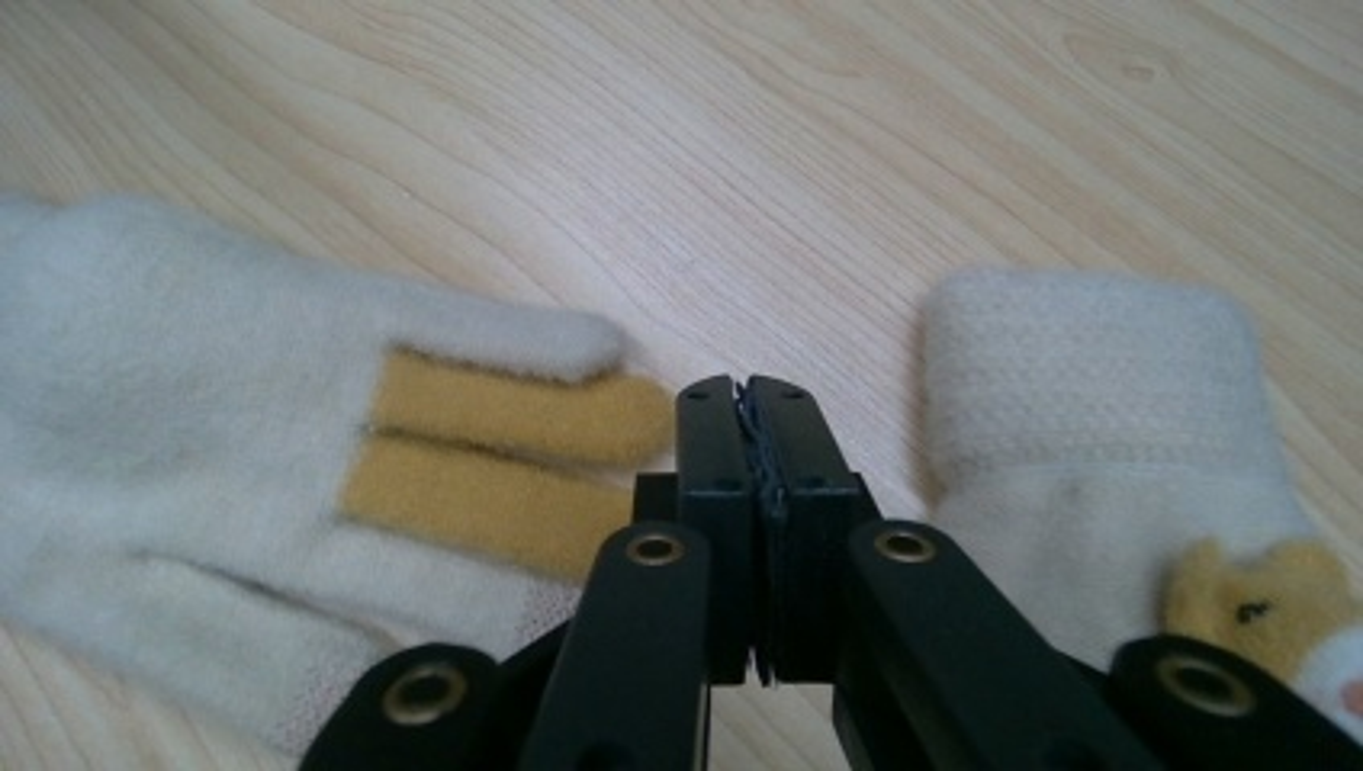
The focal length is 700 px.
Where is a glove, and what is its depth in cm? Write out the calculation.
Position in the image: (281, 409)
Edges: (229, 721), (347, 270)
Apparent size = √((347 - 229)² + (721 - 270)²) = 466 px
Physical size ≈ 9.5 cm
Depth = focal length × physical size / apparent size = 700 × 9.5 / 466 = 14.3 cm
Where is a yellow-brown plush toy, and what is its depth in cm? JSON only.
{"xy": [1271, 605], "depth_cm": 11.4}
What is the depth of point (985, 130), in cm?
19.9
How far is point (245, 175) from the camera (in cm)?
18.7
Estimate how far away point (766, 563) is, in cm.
7.8
